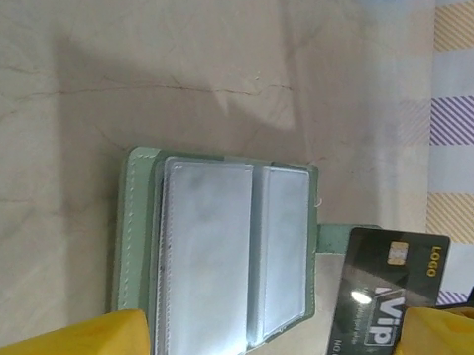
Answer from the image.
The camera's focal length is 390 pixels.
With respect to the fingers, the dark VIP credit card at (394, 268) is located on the right.
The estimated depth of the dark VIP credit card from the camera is 18.4cm.
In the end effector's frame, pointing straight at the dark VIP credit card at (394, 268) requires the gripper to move down.
